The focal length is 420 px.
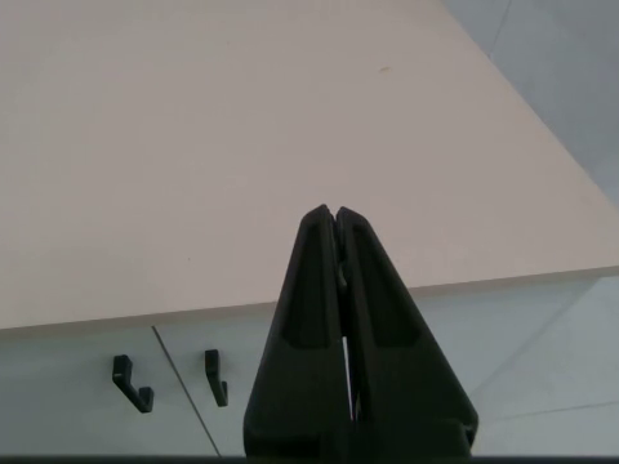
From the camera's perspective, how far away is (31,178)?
37.7cm

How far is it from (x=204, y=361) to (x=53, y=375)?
0.138 meters

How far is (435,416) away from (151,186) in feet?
1.201

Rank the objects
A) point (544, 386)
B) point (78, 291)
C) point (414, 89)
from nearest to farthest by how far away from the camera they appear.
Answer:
point (78, 291)
point (414, 89)
point (544, 386)

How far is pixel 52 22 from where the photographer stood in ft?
1.815

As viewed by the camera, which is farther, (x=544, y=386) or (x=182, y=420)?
(x=544, y=386)

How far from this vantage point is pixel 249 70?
516 millimetres

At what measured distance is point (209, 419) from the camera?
0.554m

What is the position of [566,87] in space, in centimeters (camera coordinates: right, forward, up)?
(62.6, 102.9, 35.4)

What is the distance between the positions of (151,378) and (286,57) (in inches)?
16.24

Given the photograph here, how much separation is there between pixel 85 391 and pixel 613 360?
3.902ft

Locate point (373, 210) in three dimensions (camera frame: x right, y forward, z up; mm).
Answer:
(57, 382, 19)

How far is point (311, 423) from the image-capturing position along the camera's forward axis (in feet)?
0.206

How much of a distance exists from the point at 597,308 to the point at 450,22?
3.020ft

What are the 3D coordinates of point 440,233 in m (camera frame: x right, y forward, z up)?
(0.113, 0.369, -0.002)

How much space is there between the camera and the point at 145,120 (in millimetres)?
439

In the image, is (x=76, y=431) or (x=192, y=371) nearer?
(x=192, y=371)

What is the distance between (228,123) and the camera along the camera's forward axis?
17.68 inches

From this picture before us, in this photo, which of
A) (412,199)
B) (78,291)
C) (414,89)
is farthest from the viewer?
(414,89)

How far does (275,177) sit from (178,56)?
0.801 ft

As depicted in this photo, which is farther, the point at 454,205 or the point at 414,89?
the point at 414,89

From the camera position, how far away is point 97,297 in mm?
312

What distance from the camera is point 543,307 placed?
0.401 metres
